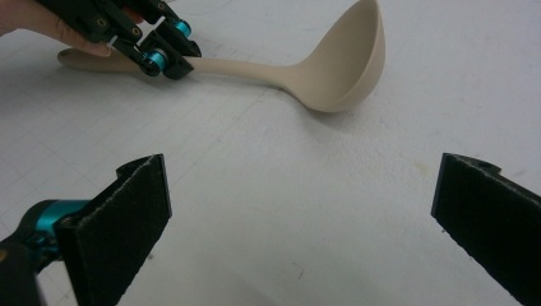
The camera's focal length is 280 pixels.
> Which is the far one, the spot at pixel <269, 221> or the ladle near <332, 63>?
The ladle near <332, 63> is further.
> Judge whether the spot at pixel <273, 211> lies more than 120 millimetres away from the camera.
yes
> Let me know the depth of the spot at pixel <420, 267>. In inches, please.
The spot at pixel <420, 267> sits about 5.2 inches away.
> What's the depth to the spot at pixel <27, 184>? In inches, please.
The spot at pixel <27, 184> sits about 7.3 inches away.
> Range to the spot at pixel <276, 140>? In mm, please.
Approximately 192 millimetres.
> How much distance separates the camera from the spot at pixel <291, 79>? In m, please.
It's 0.220 metres away.
